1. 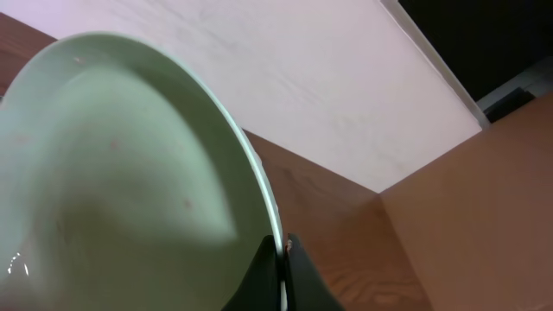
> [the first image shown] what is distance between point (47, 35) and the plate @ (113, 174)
17.9 inches
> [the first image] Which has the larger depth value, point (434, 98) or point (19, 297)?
point (434, 98)
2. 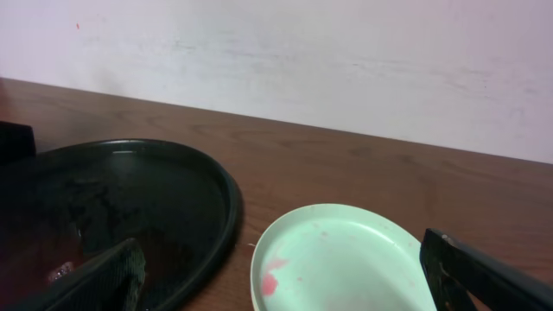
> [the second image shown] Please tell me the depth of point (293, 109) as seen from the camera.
24.6 inches
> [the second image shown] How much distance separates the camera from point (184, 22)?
23.3 inches
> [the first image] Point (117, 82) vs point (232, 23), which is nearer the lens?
point (117, 82)
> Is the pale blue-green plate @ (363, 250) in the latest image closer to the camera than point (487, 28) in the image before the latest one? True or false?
true
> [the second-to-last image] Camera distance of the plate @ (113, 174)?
4.7 inches
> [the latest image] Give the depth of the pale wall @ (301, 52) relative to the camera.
22.2 inches
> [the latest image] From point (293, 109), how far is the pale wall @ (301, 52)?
4.8 inches
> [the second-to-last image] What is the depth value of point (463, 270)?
26.8 inches
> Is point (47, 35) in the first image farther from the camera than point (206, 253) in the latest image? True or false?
true
